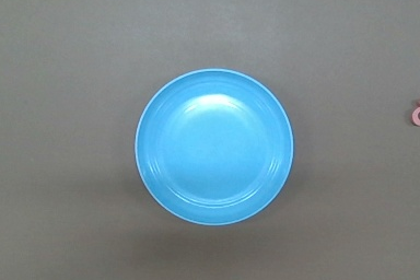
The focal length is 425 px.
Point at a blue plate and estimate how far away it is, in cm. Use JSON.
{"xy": [215, 149], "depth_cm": 55.2}
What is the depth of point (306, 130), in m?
0.556
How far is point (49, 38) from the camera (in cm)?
53.0
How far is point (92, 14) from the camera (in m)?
0.525
